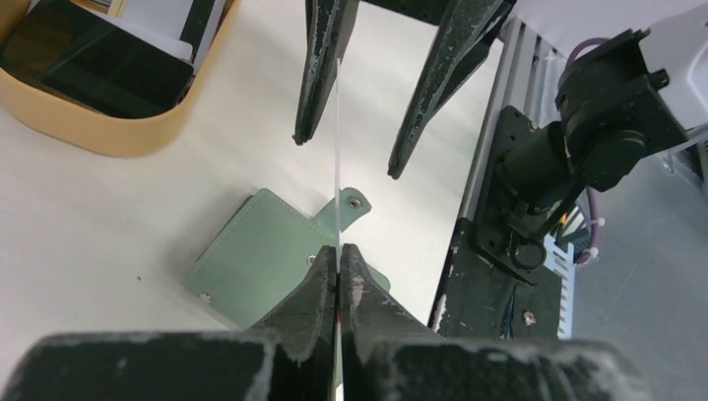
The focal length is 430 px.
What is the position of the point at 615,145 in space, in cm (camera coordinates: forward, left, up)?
(29.1, -17.8, 3.7)

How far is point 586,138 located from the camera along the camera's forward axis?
307 millimetres

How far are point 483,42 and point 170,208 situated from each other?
7.39 inches

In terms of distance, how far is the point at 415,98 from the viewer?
13.7cm

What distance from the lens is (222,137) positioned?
0.28m

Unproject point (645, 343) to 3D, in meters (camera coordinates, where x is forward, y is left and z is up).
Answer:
(0.405, -0.276, -0.135)

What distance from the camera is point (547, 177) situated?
353 mm

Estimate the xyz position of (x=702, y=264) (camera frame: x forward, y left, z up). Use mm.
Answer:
(531, -432, -79)

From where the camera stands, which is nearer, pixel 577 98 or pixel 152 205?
pixel 152 205

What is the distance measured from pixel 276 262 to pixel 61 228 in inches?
4.39

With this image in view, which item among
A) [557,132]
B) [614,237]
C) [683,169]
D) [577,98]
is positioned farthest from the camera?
[683,169]

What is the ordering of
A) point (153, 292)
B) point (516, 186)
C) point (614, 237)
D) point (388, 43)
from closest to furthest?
point (153, 292), point (516, 186), point (388, 43), point (614, 237)

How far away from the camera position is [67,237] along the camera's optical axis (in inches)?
8.35

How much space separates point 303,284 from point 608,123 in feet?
0.90

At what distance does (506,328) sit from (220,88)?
0.28m

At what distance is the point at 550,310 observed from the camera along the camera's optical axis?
0.36m

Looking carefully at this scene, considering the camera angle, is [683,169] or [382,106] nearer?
[382,106]

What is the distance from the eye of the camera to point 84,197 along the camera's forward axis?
224 mm

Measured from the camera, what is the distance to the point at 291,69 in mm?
341

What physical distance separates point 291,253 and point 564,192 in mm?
240

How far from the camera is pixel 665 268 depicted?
483 millimetres

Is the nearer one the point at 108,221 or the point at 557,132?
the point at 108,221

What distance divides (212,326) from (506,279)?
23.4 centimetres
